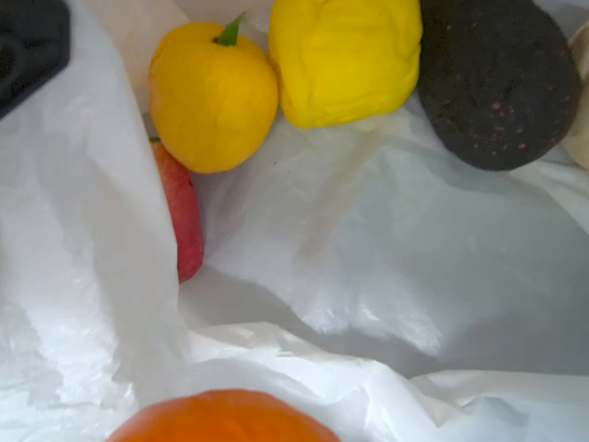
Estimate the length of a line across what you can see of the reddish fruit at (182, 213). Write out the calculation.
Actual size ≈ 6.0 cm
Endpoints: (170, 155), (195, 273)
Apparent size = sqrt((195 - 170)^2 + (273 - 155)^2) = 121 px
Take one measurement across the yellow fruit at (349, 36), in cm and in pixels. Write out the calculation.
Actual size ≈ 6.3 cm
Endpoints: (271, 54), (420, 21)
Apparent size = sqrt((420 - 271)^2 + (54 - 21)^2) = 153 px
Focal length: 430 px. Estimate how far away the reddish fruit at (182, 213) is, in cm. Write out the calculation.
Distance = focal length * actual size / apparent size = 430 * 6.0 / 121 = 21.3 cm
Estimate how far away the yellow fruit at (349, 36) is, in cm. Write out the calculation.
Distance = focal length * actual size / apparent size = 430 * 6.3 / 153 = 17.7 cm
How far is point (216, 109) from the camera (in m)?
0.19
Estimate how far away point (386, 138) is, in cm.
23.0
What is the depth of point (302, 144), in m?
0.24
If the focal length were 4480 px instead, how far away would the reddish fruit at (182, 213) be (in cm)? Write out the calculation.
Distance = focal length * actual size / apparent size = 4480 * 6.0 / 121 = 222.1 cm
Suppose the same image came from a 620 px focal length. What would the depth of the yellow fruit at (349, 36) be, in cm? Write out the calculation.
Distance = focal length * actual size / apparent size = 620 * 6.3 / 153 = 25.5 cm
